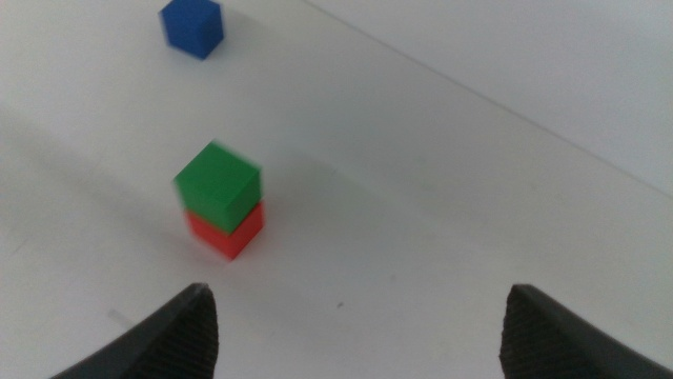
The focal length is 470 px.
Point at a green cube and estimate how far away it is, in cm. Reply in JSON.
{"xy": [218, 182], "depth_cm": 38.8}
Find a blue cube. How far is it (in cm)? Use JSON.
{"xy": [190, 16], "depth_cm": 56.5}
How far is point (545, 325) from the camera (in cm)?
9.8
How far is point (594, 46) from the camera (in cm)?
50.6
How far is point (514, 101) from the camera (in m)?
0.613
